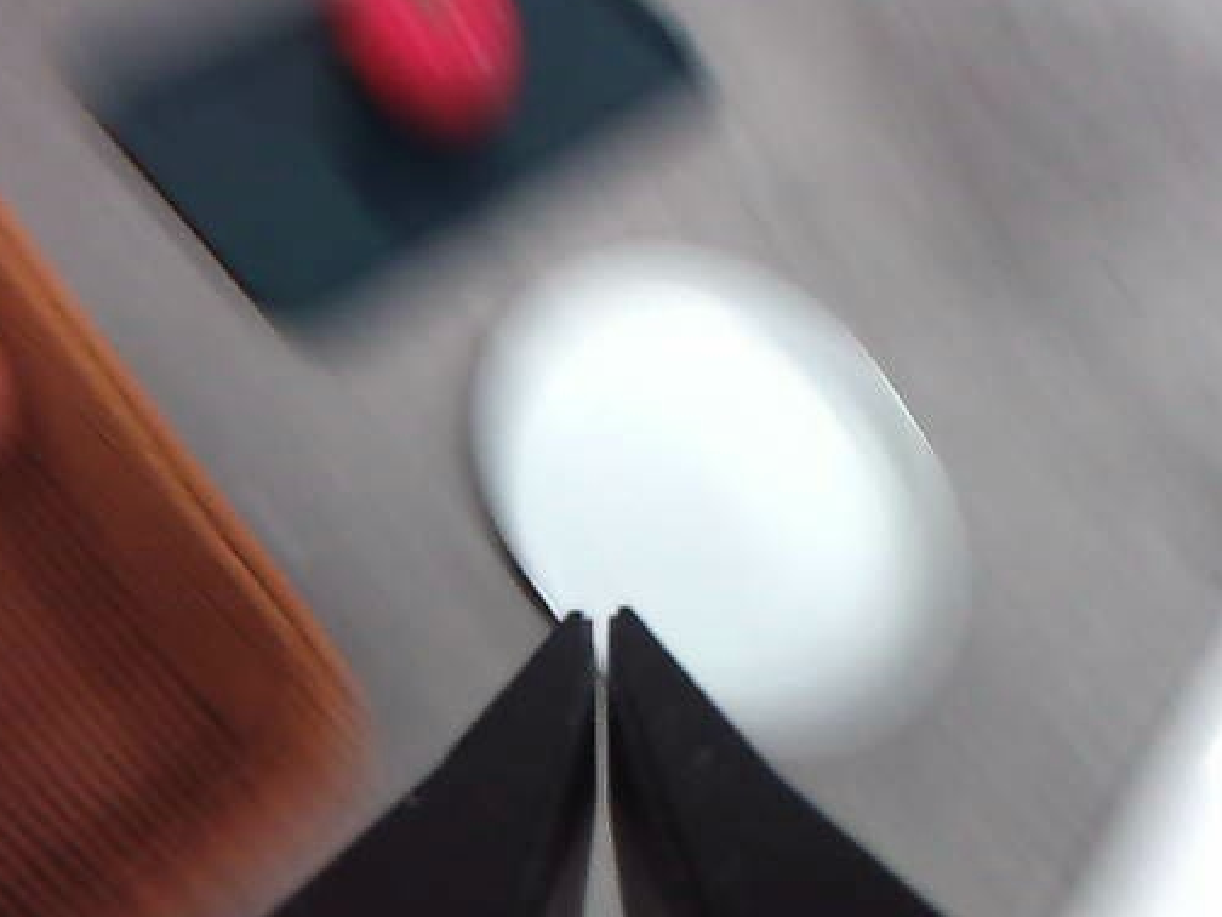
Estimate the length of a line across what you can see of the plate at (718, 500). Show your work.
True size ≈ 23.2 cm
Opposite edges: (490, 330), (956, 637)
Size in pixels = √((956 − 490)² + (637 − 330)²) = 558 px
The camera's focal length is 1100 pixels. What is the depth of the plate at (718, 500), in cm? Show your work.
Depth = focal length × true size / size in pixels = 1100 × 23.2 / 558 = 45.7 cm
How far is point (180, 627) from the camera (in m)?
0.367
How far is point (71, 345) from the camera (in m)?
0.364
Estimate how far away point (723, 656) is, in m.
0.421
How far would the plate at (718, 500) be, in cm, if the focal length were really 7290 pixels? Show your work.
Depth = focal length × true size / size in pixels = 7290 × 23.2 / 558 = 303.1 cm
